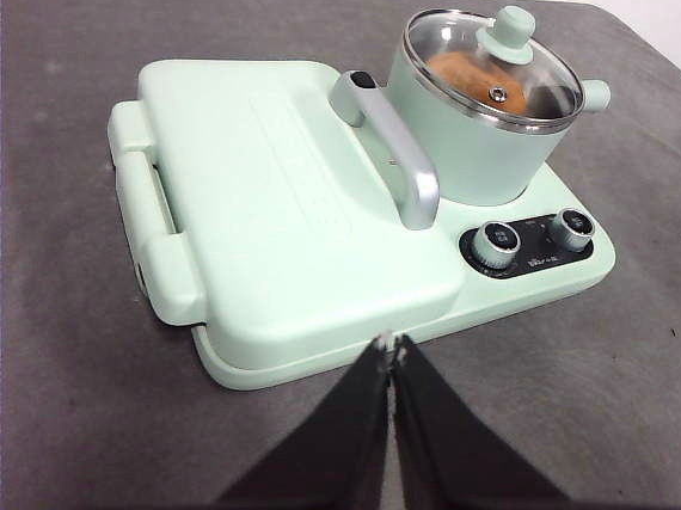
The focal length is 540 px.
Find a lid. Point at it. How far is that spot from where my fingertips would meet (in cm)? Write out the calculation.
Where the fingertips would meet: pixel (395, 354), depth: about 12.3 cm
Lid: pixel (479, 61), depth: about 43.4 cm
Ahead = object depth - fingertip depth = 43.4 - 12.3 = 31.1 cm
Right of the fingertips: about 7.0 cm
Down from the fingertips: about -15.9 cm
Total distance = sqrt(ahead^2 + right^2 + down^2) = sqrt(31.1^2 + 7.0^2 + (-15.9)^2) = 35.6 cm
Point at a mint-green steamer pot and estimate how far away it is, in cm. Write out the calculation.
Pixel: (486, 151)
Opposite edges: (408, 25), (545, 160)
Apparent size = sqrt((545 - 408)^2 + (160 - 25)^2) = 192 px
Real size: about 15.4 cm
Distance = focal length * real size / apparent size = 540 * 15.4 / 192 = 43.3 cm
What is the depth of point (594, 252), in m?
0.451
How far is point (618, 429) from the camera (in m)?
0.413
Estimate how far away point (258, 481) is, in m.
0.071
